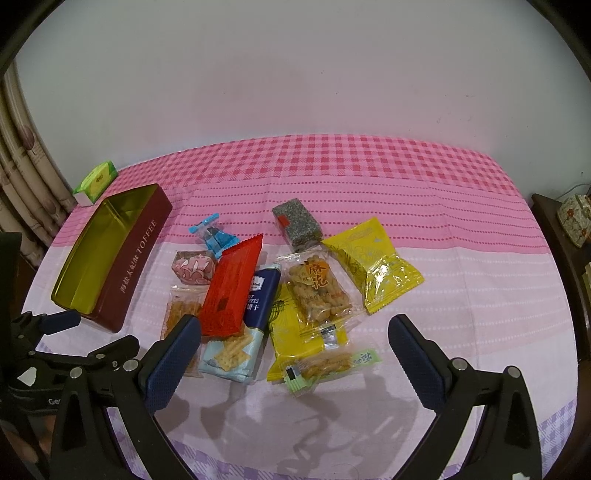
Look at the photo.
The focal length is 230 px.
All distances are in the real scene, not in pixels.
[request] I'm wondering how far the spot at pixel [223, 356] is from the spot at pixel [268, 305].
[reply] about 6.1 centimetres
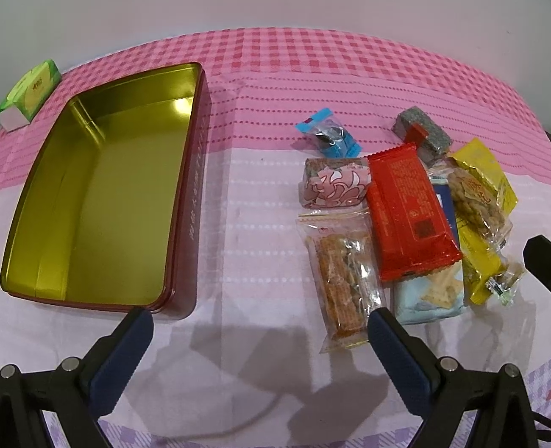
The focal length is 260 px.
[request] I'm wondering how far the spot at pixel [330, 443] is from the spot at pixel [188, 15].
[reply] about 56.8 centimetres
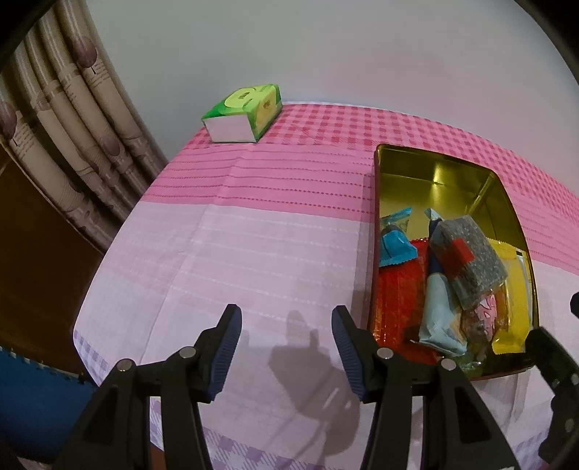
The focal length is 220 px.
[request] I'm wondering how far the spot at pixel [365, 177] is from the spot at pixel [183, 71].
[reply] about 51.6 centimetres
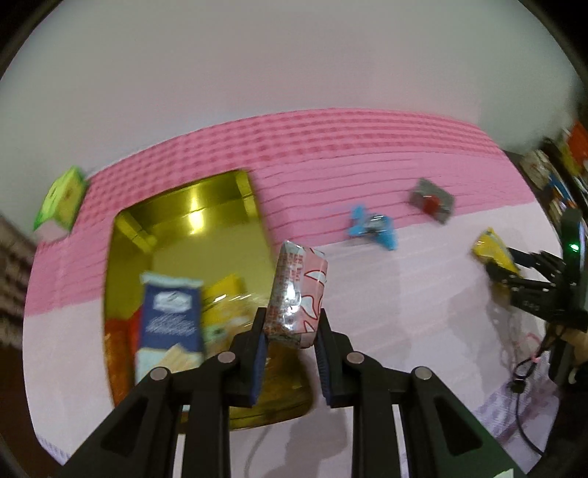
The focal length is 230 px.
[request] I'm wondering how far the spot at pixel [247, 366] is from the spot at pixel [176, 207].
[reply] about 22.6 centimetres
